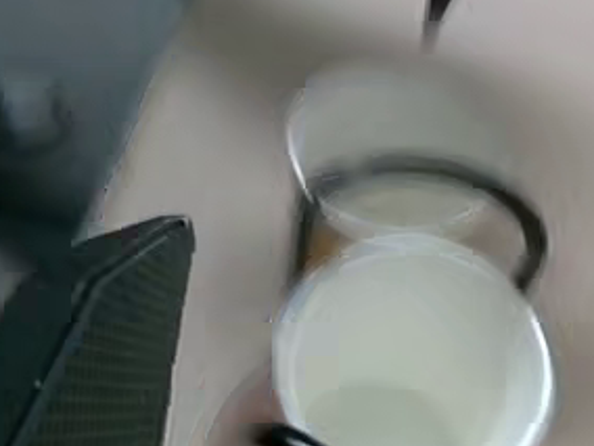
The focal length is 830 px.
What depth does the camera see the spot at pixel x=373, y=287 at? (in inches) 9.3
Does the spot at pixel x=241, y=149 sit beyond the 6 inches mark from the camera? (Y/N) Y
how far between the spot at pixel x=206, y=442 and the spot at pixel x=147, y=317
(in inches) 8.6
